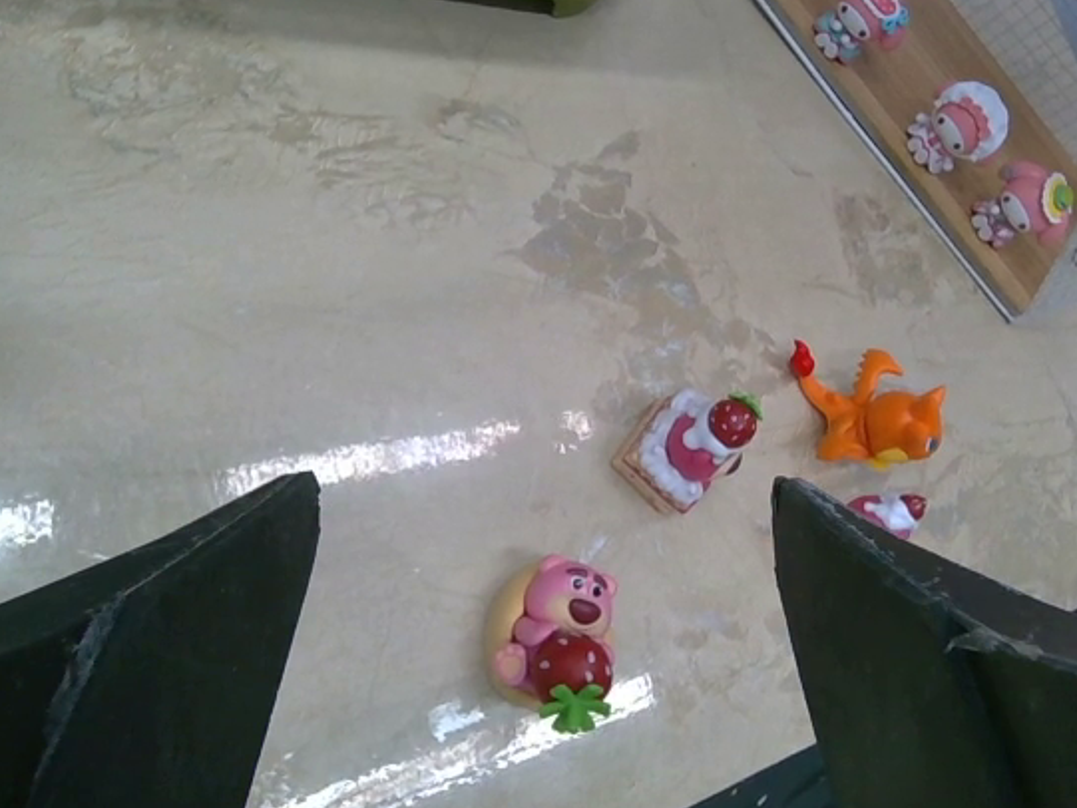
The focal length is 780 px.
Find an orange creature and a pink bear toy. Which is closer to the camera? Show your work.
Orange creature: pixel (882, 430), depth ≈ 40.5 cm
Pink bear toy: pixel (1038, 198), depth ≈ 49.9 cm
Compare the depths: 40.5 < 49.9
Closer: orange creature
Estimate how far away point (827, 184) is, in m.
0.508
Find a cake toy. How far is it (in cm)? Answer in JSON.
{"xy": [687, 440], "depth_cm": 34.0}
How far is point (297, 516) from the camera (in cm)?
13.6
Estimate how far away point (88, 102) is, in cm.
31.8
